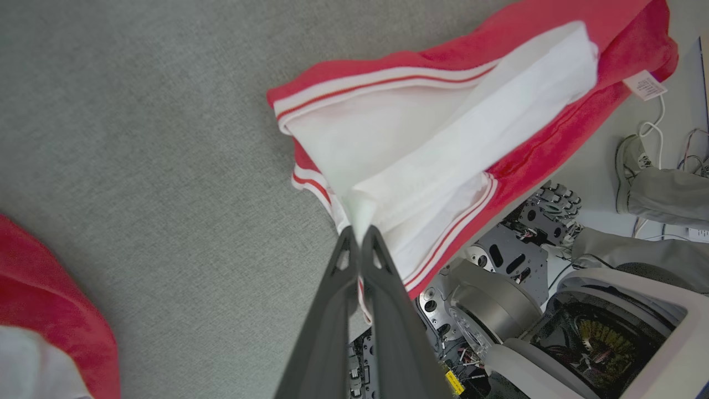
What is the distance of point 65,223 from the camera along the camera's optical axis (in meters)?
0.15

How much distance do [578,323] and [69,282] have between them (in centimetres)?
49.9

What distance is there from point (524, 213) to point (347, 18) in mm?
515

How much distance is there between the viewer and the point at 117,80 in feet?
0.48

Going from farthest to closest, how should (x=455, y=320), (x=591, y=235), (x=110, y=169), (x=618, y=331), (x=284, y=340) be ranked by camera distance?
(x=591, y=235), (x=455, y=320), (x=618, y=331), (x=284, y=340), (x=110, y=169)

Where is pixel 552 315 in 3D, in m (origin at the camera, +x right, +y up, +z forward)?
(0.269, -0.166, 0.362)

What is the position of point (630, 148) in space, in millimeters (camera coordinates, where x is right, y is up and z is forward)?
(812, 133, 767)

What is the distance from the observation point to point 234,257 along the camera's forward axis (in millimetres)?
177

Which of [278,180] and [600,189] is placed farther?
[600,189]

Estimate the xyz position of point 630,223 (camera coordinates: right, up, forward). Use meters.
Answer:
(0.933, -0.102, 0.881)

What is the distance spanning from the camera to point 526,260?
596 millimetres

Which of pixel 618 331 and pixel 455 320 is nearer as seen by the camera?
pixel 618 331

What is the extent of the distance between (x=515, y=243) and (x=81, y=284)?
25.98 inches

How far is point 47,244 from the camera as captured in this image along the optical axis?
149 mm

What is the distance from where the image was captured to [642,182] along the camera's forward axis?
76.2 cm

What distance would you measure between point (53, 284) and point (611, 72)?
419 millimetres

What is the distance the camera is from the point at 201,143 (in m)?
0.16

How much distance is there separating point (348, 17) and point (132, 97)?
135 millimetres

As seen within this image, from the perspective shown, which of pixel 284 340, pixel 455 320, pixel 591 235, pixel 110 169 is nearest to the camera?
pixel 110 169

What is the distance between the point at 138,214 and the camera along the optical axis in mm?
158

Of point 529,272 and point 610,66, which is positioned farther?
point 529,272

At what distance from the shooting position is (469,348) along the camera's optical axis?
52.8 cm

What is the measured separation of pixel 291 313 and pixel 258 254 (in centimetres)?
5.4
